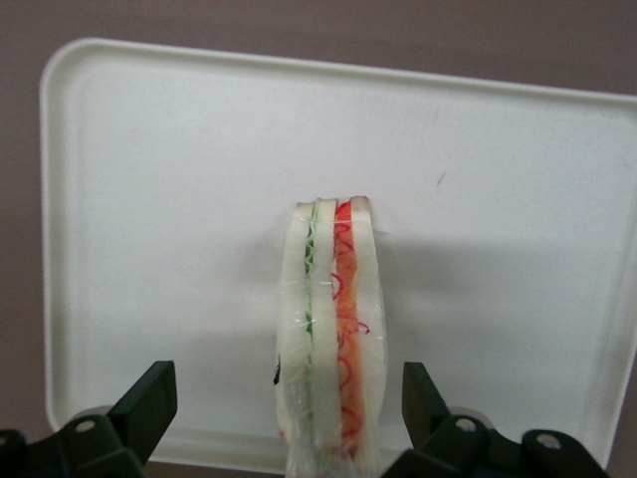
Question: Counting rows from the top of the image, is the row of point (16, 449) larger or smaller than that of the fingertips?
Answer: larger

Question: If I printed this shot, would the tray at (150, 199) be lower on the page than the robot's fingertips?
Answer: nope

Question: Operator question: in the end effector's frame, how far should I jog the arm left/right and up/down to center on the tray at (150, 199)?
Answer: left: 9.5cm, then up: 6.6cm

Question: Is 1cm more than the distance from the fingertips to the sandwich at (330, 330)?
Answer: nope

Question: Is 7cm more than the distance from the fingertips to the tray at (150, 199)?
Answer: nope

